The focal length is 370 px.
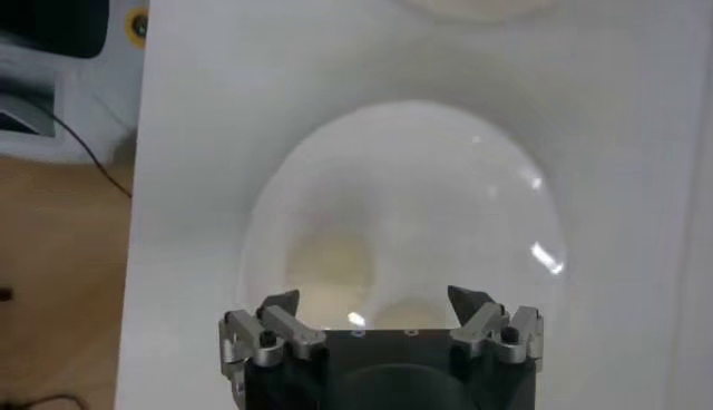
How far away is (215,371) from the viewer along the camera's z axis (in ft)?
1.10

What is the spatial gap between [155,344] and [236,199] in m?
0.15

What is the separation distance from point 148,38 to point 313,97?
14.8 centimetres

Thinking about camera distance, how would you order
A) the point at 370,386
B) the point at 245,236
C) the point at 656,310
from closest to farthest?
the point at 370,386 → the point at 245,236 → the point at 656,310

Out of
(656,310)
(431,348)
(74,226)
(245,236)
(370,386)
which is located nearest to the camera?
(370,386)

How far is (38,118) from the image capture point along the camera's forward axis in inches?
30.21

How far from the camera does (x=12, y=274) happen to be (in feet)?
3.07

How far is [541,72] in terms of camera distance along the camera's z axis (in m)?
0.38

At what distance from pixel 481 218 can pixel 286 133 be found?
0.679ft

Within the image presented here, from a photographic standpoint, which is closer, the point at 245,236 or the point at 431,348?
the point at 431,348

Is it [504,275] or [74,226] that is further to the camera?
[74,226]

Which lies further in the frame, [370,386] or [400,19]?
[400,19]

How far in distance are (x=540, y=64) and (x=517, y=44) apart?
0.03 metres

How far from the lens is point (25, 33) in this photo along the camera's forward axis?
71.9 centimetres

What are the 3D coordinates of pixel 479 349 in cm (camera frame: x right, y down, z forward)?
(5.0, 5.7, 15.3)

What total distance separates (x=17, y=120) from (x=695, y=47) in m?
1.14

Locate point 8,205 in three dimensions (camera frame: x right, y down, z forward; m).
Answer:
(-0.891, -0.016, 0.923)

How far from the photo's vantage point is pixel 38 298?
95.0 centimetres

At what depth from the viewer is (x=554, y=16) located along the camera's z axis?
1.245 ft

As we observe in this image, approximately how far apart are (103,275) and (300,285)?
35.40 inches

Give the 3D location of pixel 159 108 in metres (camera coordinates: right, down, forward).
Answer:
(-0.173, -0.090, 0.317)

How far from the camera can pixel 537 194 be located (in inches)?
13.99

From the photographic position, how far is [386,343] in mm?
158
